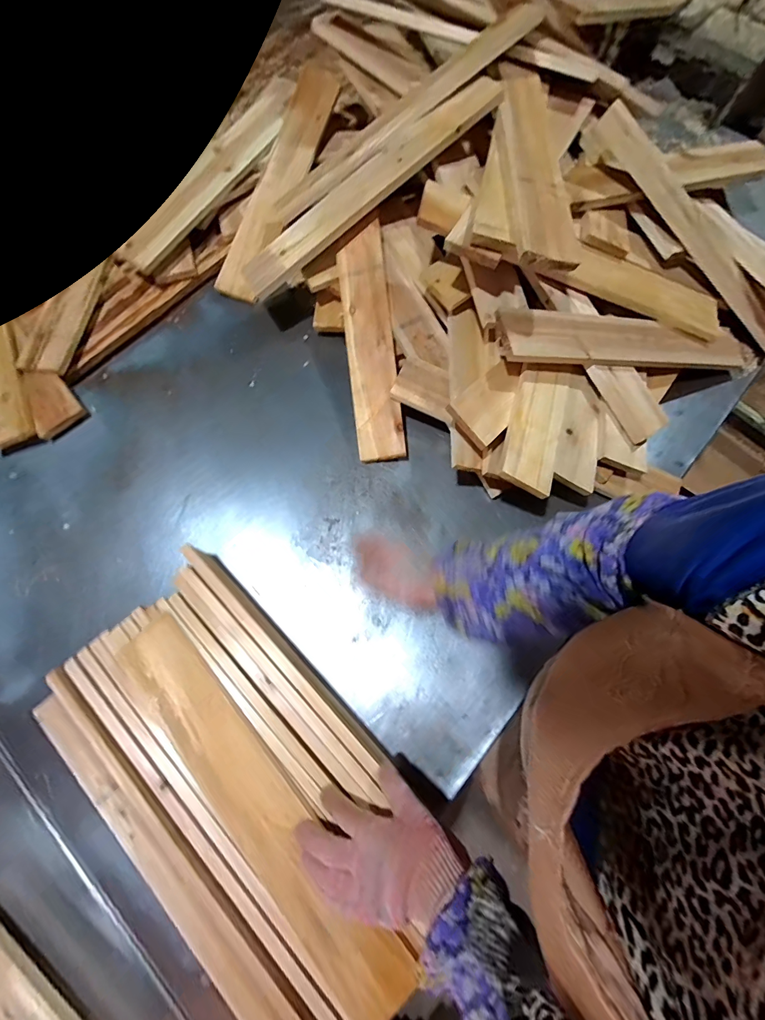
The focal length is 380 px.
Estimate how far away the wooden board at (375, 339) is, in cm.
64.2
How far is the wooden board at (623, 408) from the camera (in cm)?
59.7
